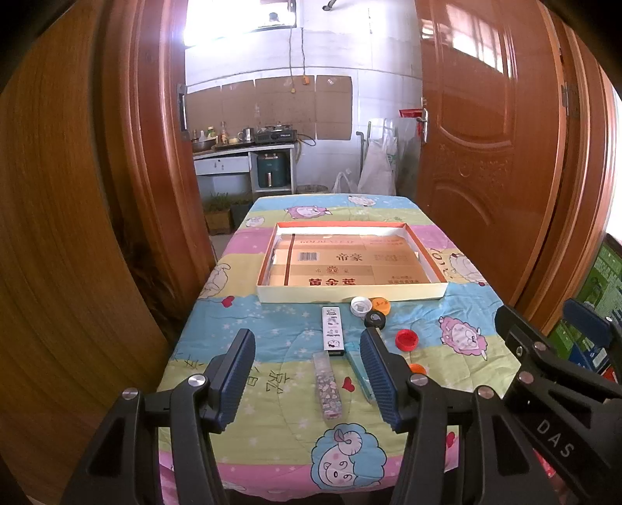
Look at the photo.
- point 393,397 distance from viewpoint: 7 cm
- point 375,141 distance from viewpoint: 156 cm
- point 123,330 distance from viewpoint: 21 cm
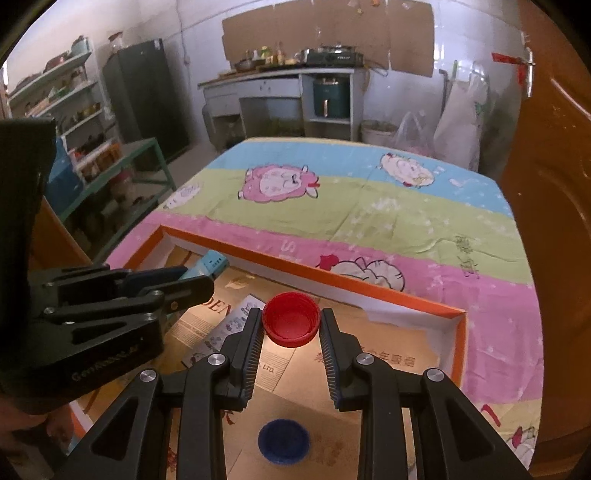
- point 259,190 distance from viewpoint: 31 cm
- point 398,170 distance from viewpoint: 33 cm
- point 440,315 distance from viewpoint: 14 cm
